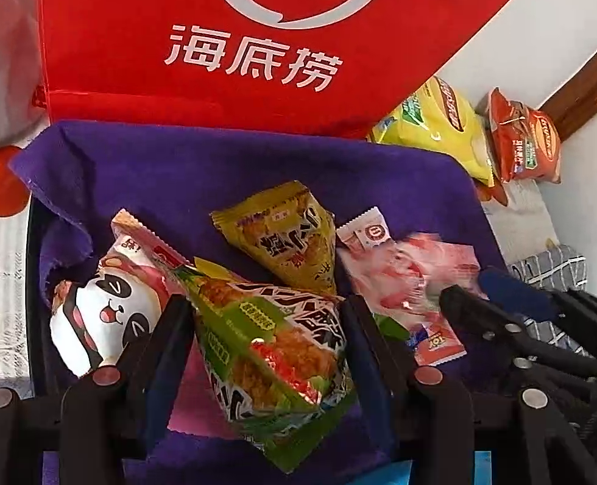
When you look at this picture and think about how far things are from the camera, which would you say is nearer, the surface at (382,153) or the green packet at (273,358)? The green packet at (273,358) is in front.
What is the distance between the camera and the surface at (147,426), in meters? 0.068 meters from the camera.
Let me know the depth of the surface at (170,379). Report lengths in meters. 0.091 meters.
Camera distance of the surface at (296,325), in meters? The camera is 0.109 meters from the surface at (296,325).
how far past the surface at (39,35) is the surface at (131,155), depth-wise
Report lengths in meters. Something like 0.075 meters.
